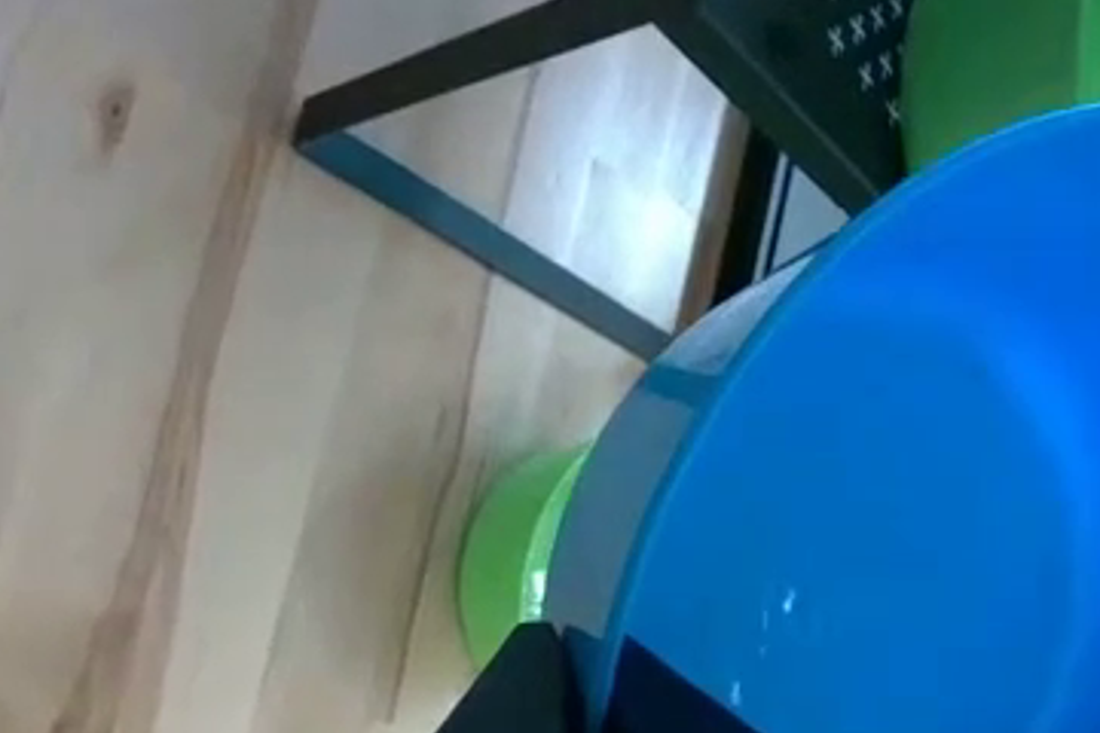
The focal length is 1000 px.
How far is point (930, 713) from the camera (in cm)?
14.8
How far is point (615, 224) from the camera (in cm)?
41.1
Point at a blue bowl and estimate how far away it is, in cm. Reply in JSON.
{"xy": [1025, 511], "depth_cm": 14.5}
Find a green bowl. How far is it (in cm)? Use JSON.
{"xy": [514, 523], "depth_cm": 34.3}
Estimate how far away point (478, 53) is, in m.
0.242
